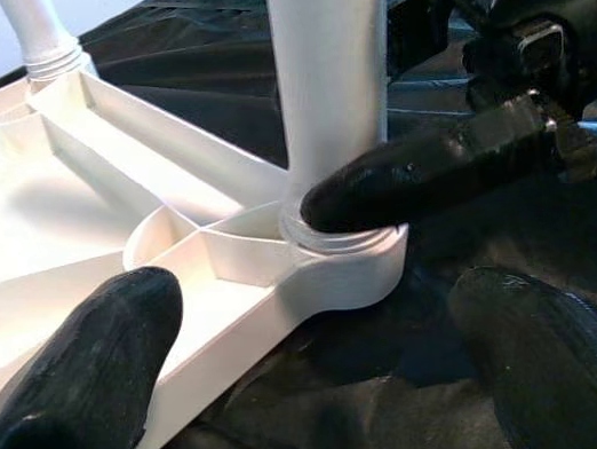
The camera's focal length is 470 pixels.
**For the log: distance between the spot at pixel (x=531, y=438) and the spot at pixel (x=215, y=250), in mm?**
126 mm

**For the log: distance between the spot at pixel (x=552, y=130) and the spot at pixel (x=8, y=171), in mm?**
292 mm

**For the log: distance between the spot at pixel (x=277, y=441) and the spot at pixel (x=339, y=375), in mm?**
32 mm

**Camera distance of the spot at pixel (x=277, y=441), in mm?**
153 mm

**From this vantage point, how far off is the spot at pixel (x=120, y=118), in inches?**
12.0 in

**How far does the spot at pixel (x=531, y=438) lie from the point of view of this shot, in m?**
0.075 m

